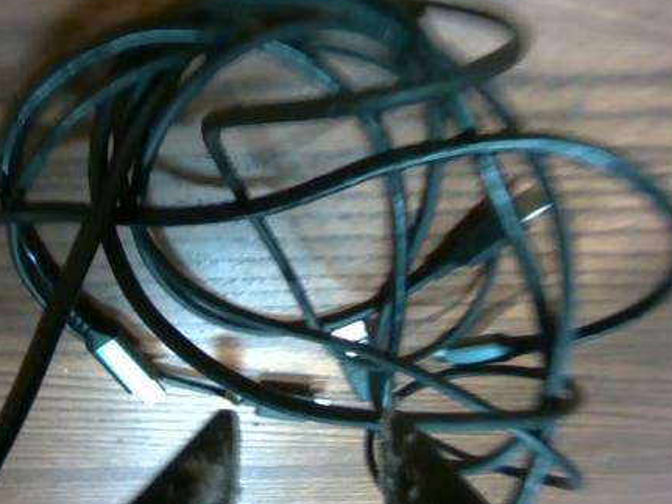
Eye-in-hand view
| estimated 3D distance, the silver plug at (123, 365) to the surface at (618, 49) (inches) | 6.9 |
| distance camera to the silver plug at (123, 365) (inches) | 6.5 |
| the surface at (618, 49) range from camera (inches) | 5.5 |
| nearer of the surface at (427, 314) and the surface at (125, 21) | surface at (125, 21) |
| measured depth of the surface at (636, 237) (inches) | 7.1 |
